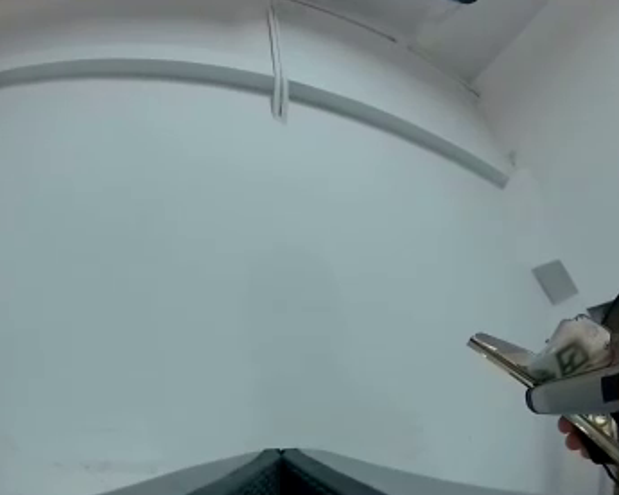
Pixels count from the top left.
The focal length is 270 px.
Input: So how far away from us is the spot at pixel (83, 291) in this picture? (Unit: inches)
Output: Depth: 16.8 in.
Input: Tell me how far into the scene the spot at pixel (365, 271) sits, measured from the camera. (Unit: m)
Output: It's roughly 0.701 m from the lens.
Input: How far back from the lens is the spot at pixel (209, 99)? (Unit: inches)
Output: It's about 32.0 in away.
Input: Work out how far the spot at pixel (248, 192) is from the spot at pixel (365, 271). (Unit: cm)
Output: Around 35.6 cm.
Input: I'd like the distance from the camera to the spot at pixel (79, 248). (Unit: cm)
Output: I'd say 46.2 cm.
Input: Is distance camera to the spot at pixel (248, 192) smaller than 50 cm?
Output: no
